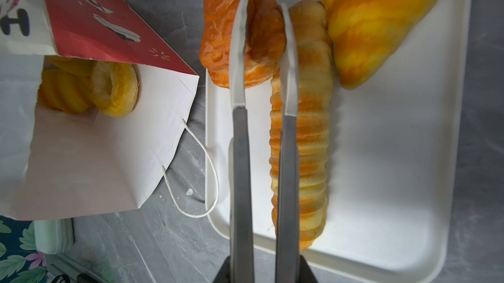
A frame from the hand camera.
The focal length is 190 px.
Give the horizontal offset in the image from the fingertips to the fluted cake seen at x=61, y=94.
(A) right 32.7 cm
(B) left 32.7 cm
B

Given the gripper's current pointing direction, how far ahead of the fingertips is the fluted cake seen at x=61, y=94?
(A) 26.0 cm
(B) 44.9 cm
A

